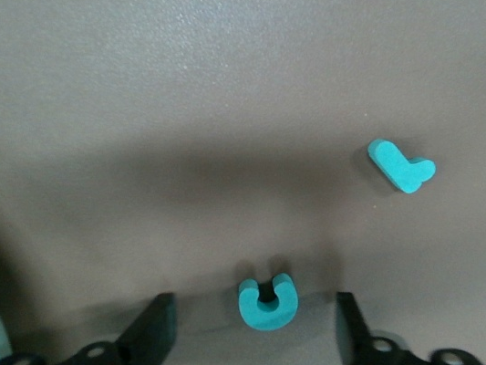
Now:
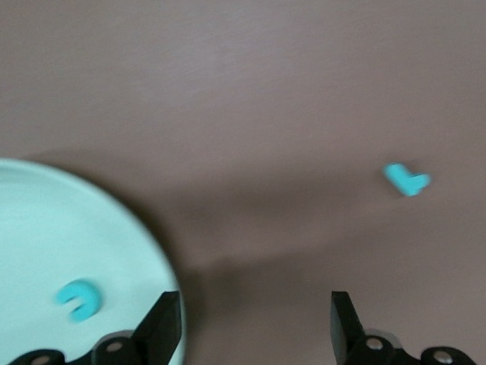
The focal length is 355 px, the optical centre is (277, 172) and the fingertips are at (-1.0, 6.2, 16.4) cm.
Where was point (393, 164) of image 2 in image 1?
[384, 141]
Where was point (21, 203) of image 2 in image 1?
out of view
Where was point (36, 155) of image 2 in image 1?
out of view
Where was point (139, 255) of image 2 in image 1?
out of view
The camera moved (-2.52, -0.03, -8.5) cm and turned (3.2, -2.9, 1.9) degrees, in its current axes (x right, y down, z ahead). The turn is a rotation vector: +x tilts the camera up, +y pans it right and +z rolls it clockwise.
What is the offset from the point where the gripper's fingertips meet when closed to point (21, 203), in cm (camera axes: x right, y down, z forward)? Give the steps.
Same point in image 1: out of view, so can't triangulate
Depth by eye ≈ 20.8 cm
Right of the camera ≈ -15.2 cm
Down from the camera ≈ 1.9 cm
From the fingertips = (right, down, depth) − fingertips = (-15.2, 1.9, 20.8) − (-1.0, 6.2, 16.4) = (-14.2, -4.3, 4.4) cm
Between the fingers? no
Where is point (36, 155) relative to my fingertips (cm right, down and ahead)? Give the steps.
Same point in image 1: out of view, so can't triangulate
Depth by eye ≈ 21.1 cm
Right of the camera ≈ -14.5 cm
Down from the camera ≈ -1.0 cm
From the fingertips = (right, down, depth) − fingertips = (-14.5, -1.0, 21.1) − (-1.0, 6.2, 16.4) = (-13.5, -7.2, 4.7) cm
Between the fingers? no
